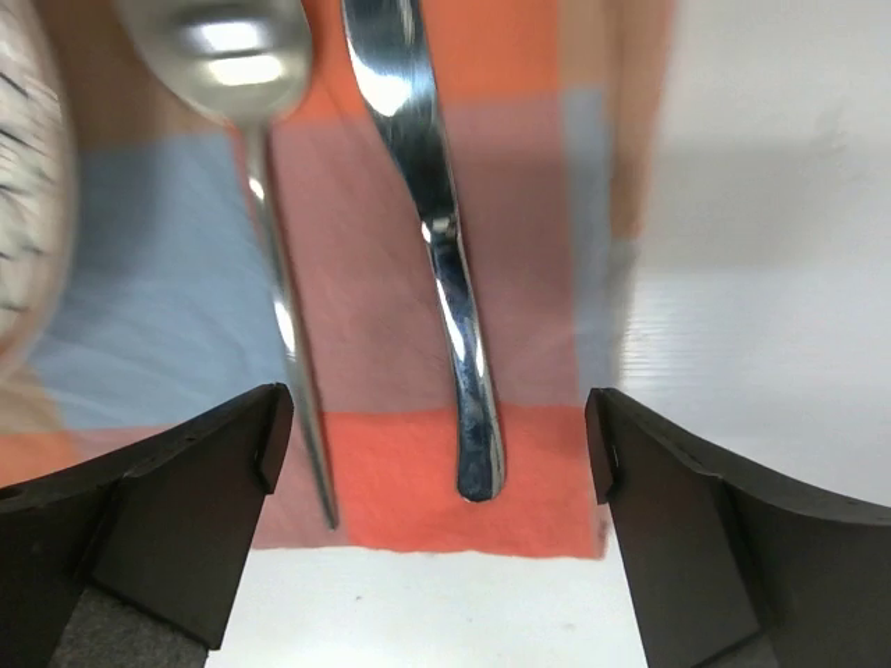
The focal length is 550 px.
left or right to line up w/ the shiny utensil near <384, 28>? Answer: Left.
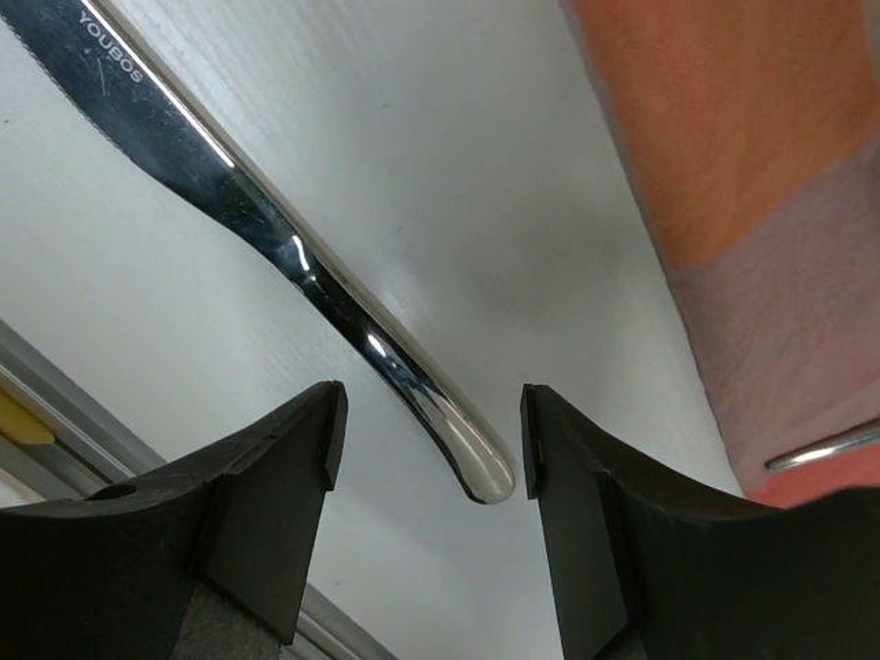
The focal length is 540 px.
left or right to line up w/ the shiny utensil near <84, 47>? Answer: Left.
